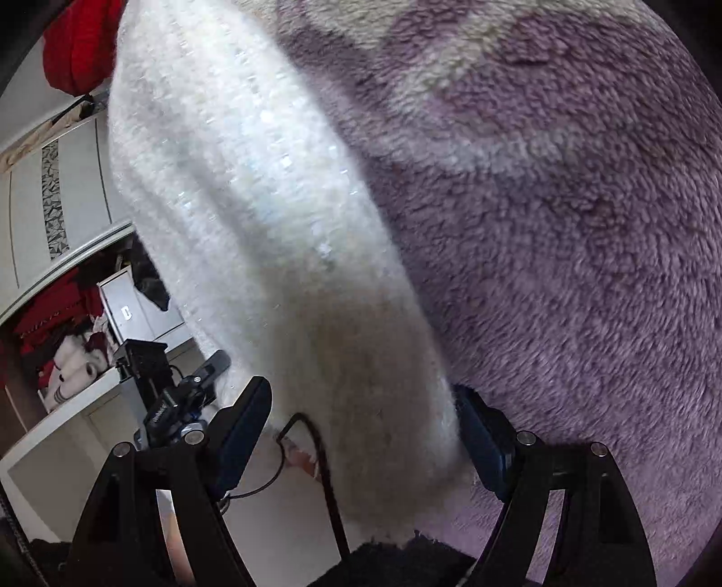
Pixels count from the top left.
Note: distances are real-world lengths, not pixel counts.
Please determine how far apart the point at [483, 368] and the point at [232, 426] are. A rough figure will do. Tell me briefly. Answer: Looks like 9 cm.
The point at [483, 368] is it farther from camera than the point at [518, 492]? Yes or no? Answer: yes
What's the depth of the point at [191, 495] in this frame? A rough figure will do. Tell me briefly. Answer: About 5 cm.
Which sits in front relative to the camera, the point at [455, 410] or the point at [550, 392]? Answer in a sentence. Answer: The point at [550, 392] is closer.
